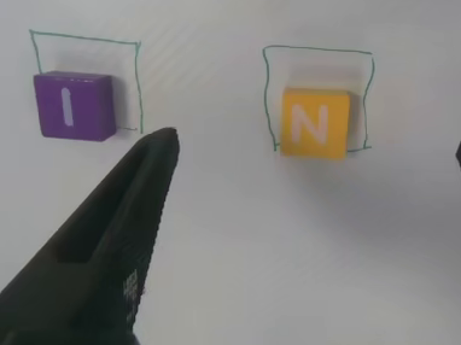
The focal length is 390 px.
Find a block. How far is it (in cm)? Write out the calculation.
Location: (74, 95)
Opposite edges: (38, 106), (112, 106)
Apparent size = 112 - 38 = 74 px
True size ~ 3.2 cm
Depth = focal length * true size / apparent size = 390 * 3.2 / 74 = 16.9 cm
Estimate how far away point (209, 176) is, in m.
0.201
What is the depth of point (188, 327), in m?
0.235
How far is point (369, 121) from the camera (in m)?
0.187
